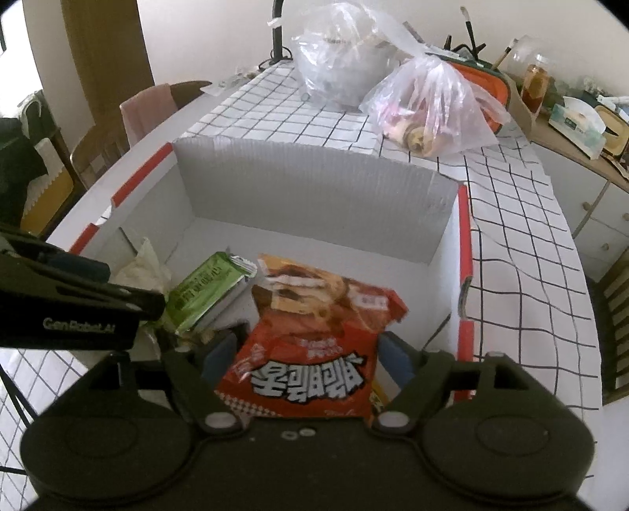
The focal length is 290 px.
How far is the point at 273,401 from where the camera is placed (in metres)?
0.110

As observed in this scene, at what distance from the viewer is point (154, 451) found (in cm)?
4.2

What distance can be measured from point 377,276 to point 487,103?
335 mm

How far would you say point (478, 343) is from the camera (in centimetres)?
22.9

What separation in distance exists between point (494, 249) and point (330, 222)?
0.637 ft

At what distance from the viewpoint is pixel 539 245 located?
295 mm

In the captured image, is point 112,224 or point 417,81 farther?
point 417,81

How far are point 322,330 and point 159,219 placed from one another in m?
0.217

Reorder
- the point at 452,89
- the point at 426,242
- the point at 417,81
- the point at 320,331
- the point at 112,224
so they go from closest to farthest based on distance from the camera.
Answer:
the point at 320,331
the point at 112,224
the point at 426,242
the point at 452,89
the point at 417,81

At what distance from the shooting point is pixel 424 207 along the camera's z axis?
0.227m

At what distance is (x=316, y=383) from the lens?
116 mm

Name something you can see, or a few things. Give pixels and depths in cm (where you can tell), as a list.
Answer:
- green packet [205, 287]: 24.6 cm
- cluttered sideboard [582, 126]
- red chip bag [315, 334]: 13.0 cm

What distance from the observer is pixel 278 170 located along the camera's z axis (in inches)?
9.75

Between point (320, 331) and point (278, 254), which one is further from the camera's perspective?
point (278, 254)

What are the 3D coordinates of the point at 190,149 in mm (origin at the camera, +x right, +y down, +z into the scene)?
(-115, -115, 253)

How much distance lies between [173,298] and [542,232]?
455 mm

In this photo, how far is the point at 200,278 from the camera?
0.252 metres

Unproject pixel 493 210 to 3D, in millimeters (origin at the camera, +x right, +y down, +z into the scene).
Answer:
(247, -77, 332)
